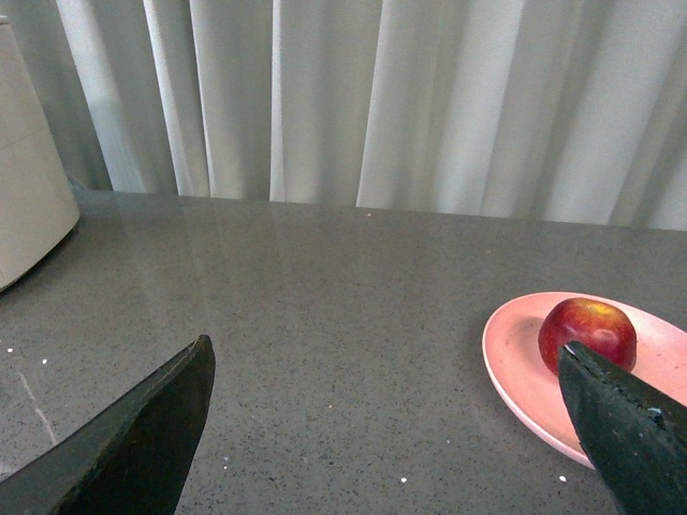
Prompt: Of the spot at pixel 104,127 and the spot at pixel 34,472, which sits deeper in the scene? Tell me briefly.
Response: The farther one is the spot at pixel 104,127.

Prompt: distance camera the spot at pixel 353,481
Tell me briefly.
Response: It's about 12.7 inches away.

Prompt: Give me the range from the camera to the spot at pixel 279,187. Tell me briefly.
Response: About 30.3 inches from the camera.

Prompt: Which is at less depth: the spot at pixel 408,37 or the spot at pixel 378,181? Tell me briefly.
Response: That's the spot at pixel 408,37.

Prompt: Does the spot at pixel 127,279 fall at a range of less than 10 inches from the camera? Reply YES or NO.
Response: NO

